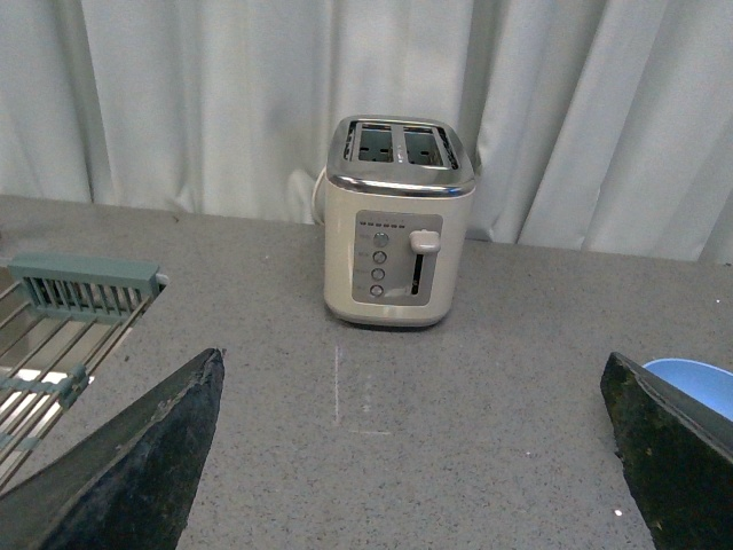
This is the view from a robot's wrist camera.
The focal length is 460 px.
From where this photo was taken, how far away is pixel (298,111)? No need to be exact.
0.67m.
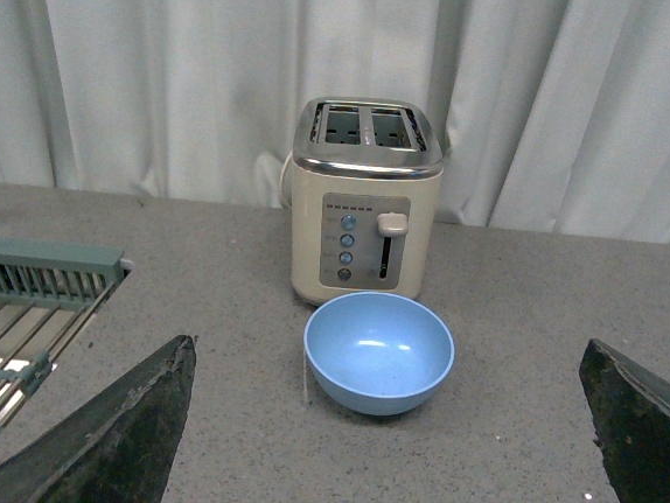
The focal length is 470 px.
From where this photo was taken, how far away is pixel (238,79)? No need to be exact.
0.66m.
